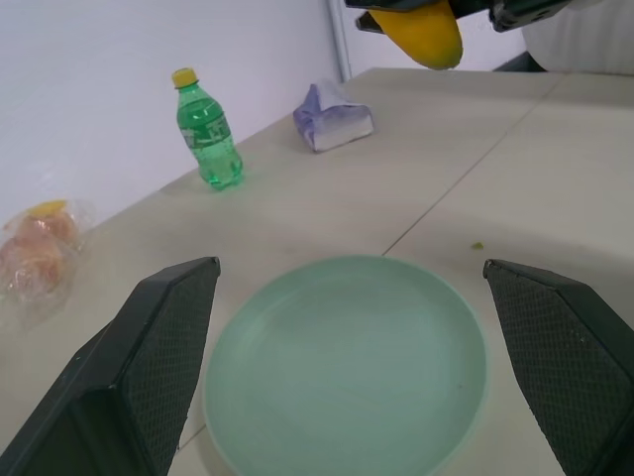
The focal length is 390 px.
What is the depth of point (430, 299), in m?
0.307
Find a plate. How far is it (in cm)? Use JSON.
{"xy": [346, 368], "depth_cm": 28.1}
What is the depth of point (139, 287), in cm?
7.7
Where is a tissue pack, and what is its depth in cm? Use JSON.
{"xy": [331, 118], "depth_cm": 56.0}
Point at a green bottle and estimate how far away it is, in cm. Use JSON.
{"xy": [208, 129], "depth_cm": 51.0}
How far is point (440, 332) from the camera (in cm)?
28.6
